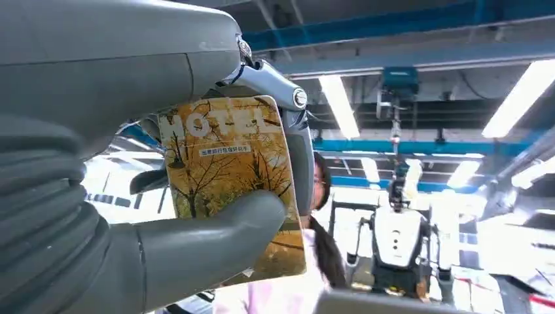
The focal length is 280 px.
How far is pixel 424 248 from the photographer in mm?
1679

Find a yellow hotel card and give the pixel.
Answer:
[232, 173]
